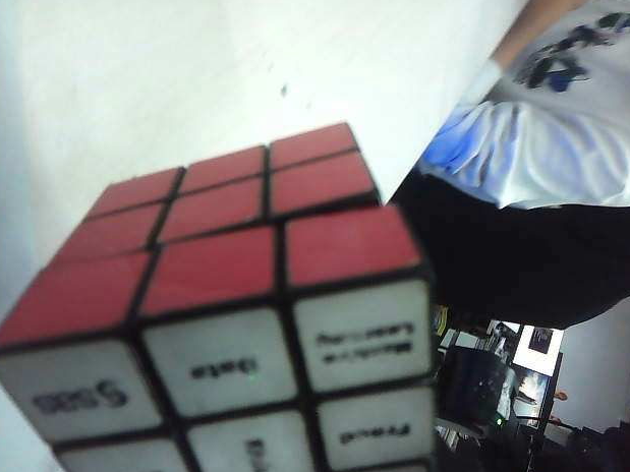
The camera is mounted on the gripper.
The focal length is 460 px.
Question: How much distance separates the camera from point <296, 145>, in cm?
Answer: Its depth is about 9.9 cm.

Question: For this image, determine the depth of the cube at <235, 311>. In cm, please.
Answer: 5.8 cm, roughly.

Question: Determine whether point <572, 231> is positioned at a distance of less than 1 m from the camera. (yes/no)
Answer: Yes

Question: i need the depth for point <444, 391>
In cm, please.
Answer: Looks like 51.7 cm.

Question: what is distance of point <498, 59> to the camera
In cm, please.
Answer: Its depth is about 61.0 cm.

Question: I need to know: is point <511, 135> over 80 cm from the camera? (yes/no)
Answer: No

